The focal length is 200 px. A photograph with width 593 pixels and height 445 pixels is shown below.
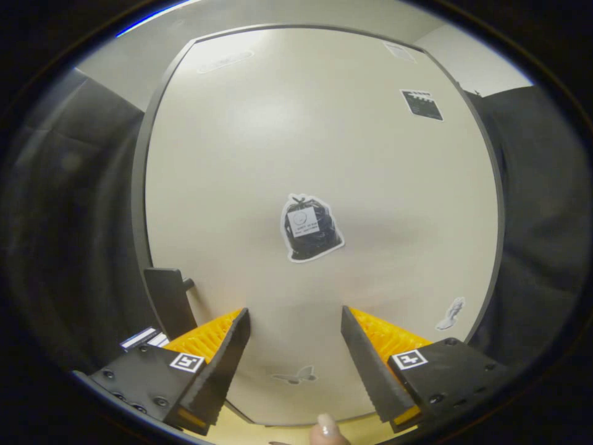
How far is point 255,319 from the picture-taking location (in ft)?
0.48

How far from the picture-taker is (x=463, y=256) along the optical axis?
0.14m

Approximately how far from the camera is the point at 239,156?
5.84 inches

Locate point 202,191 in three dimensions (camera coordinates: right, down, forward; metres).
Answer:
(-0.075, -0.029, 0.148)

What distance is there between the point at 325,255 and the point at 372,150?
10.4cm

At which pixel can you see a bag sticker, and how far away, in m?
(309,227), 0.146 m

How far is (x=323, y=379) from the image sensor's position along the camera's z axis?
143 millimetres

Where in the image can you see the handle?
[170,301]

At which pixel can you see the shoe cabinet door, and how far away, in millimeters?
(246, 155), 148 millimeters

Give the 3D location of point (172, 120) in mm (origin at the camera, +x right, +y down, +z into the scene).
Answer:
(-127, -121, 151)

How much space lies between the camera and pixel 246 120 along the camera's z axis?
14.9 centimetres

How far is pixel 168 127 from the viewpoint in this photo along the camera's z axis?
0.496ft

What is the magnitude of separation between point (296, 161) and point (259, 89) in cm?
9.9

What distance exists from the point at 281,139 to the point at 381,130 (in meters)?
0.09

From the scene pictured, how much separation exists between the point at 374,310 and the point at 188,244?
165 millimetres

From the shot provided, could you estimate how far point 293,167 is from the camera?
14.8 centimetres

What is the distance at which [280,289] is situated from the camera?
0.478 feet
